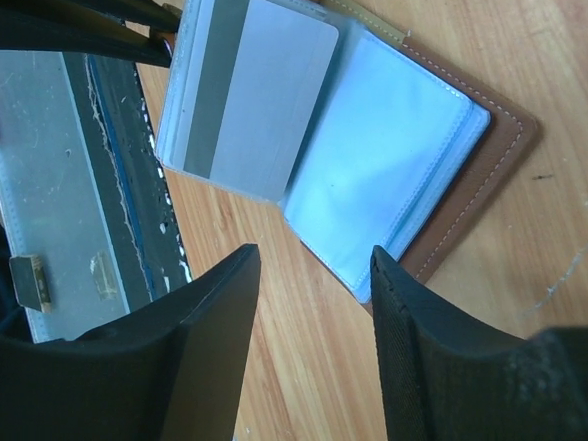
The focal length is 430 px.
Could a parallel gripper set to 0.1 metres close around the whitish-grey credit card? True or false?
True.
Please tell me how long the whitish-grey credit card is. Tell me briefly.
close to 0.082 metres
